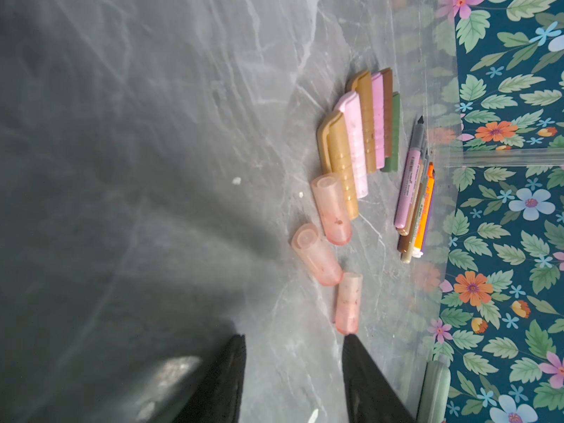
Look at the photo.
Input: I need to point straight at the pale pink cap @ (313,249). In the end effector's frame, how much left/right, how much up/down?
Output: right: 0.9cm / up: 2.3cm
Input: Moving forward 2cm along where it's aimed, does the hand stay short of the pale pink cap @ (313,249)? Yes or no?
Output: yes
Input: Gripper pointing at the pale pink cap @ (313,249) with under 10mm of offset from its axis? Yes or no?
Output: no
